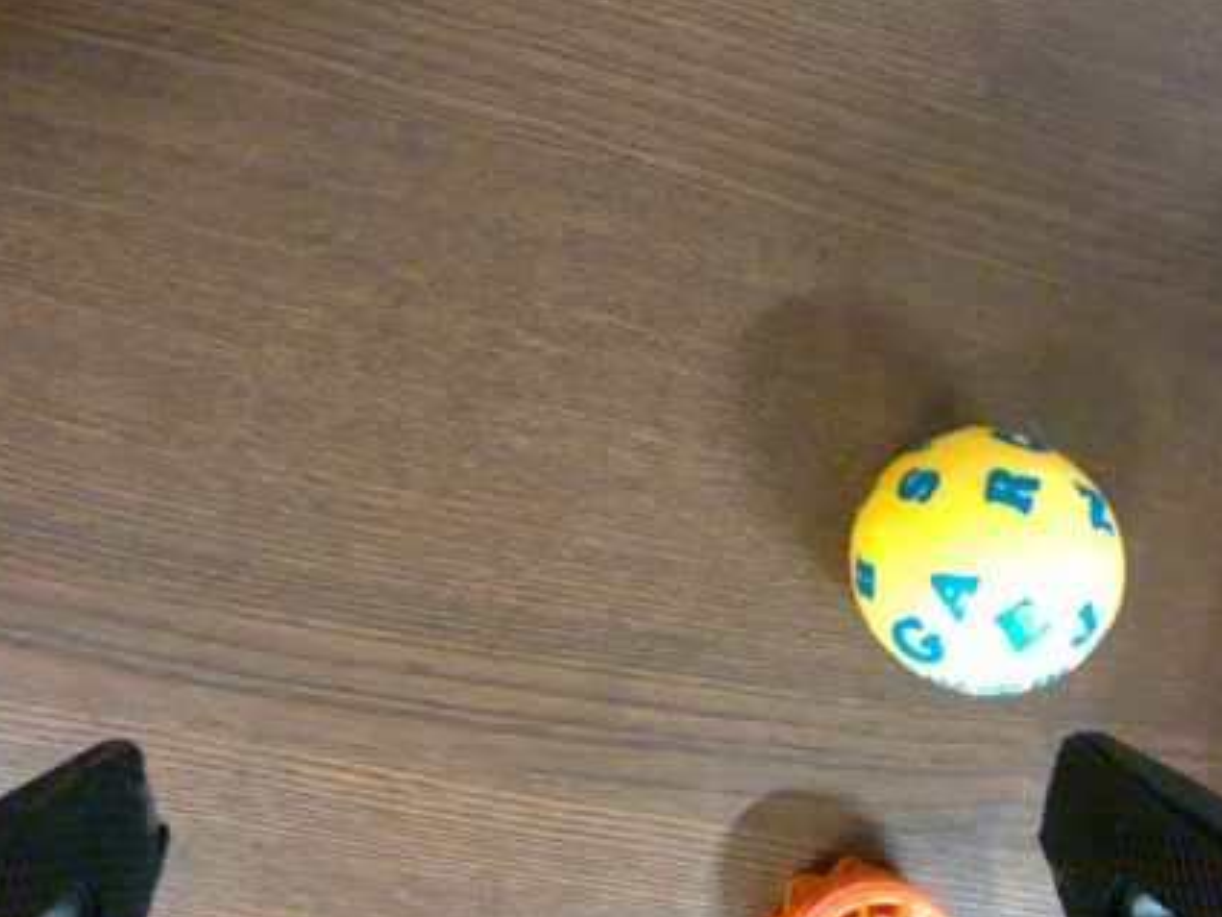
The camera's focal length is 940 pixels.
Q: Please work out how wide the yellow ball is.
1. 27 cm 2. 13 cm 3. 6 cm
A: 3. 6 cm
